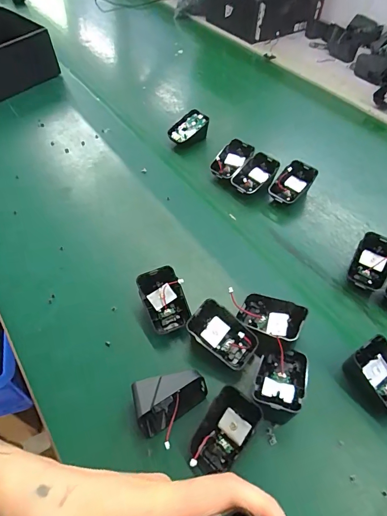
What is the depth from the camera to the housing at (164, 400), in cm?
34.0
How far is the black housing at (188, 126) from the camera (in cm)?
59.9
